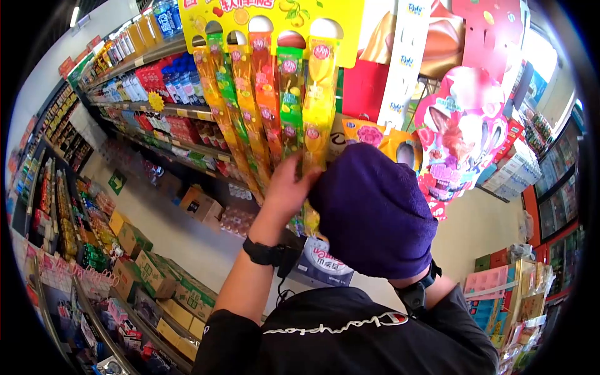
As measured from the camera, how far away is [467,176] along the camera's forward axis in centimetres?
23.0

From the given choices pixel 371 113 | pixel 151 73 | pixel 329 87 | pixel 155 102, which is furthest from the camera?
pixel 155 102

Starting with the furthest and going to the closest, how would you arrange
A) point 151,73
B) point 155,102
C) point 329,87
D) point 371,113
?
1. point 155,102
2. point 151,73
3. point 371,113
4. point 329,87

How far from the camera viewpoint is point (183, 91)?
0.583 metres

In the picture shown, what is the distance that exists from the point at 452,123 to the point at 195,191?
156.4 cm

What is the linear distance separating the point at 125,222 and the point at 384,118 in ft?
7.180

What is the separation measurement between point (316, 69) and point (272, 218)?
23.4 cm

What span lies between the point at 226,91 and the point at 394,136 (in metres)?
0.316

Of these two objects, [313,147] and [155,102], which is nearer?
[313,147]

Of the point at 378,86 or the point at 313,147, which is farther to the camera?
the point at 313,147

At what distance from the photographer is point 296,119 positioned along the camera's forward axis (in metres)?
0.328

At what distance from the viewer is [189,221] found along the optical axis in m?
1.329

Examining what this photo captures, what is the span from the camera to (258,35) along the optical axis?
0.704 feet

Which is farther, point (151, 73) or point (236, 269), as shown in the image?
point (151, 73)

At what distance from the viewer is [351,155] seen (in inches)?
8.97

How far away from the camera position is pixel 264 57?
23.5 cm

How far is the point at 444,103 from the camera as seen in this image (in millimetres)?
185

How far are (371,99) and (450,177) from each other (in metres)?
0.184

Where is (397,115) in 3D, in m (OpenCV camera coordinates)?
(0.147, -0.095, 0.247)

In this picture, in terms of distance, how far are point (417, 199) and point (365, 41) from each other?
0.665 ft

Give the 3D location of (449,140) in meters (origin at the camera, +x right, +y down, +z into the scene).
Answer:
(0.212, -0.056, 0.205)

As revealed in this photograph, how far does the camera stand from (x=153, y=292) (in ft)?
2.892

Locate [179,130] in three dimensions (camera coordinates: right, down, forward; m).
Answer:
(-0.684, -0.277, 0.912)
